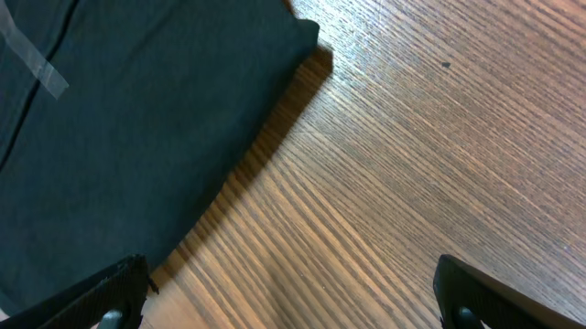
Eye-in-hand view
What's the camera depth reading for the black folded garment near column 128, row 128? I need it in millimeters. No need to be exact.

185 millimetres

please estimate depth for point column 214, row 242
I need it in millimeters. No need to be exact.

180 millimetres

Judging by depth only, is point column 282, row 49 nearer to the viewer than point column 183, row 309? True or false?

True

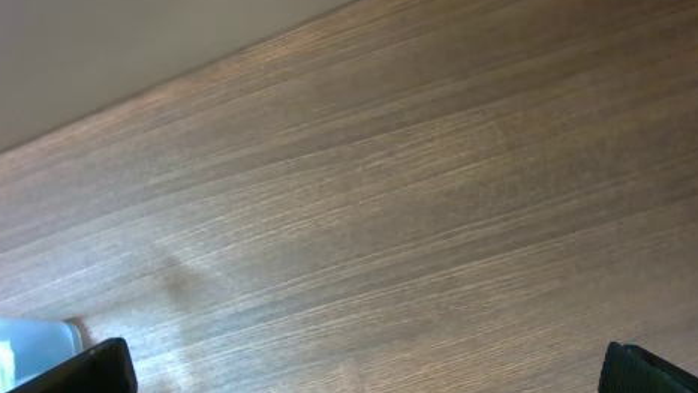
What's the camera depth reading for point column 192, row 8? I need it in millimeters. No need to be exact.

380 millimetres

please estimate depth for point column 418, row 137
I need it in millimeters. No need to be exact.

396 millimetres

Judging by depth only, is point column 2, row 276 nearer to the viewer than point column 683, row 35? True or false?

False

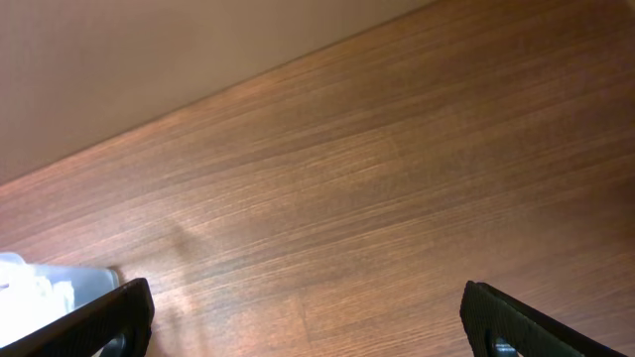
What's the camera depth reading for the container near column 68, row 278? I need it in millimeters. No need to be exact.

341 millimetres

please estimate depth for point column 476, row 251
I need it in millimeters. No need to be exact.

352 millimetres

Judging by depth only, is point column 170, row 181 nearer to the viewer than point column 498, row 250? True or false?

False

